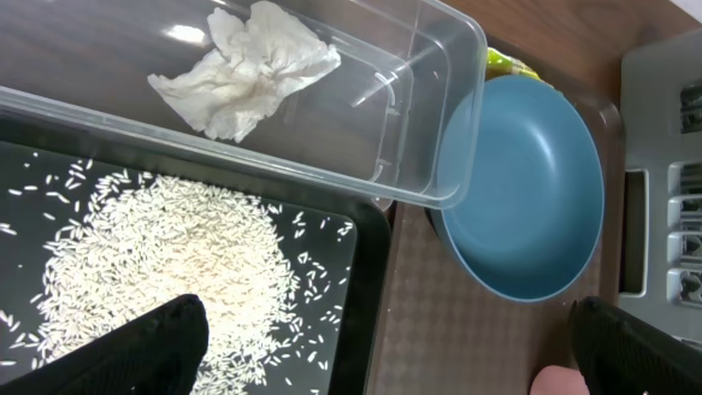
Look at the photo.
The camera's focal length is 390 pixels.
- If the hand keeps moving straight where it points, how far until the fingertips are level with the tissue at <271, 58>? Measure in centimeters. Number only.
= 21.0
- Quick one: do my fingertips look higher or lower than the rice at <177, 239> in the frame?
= Lower.
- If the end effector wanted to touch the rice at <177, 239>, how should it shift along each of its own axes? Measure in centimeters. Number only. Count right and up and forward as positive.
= (-14.0, -7.8, 14.4)
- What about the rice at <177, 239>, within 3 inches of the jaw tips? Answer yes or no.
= No.
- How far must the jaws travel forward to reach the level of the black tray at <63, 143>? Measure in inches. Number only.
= 5.9
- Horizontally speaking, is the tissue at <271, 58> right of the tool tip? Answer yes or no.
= No.
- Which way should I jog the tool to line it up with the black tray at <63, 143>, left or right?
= left
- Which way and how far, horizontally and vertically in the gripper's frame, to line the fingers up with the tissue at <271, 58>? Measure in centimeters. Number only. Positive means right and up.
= (-8.1, 2.8)
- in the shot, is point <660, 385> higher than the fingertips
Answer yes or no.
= No.
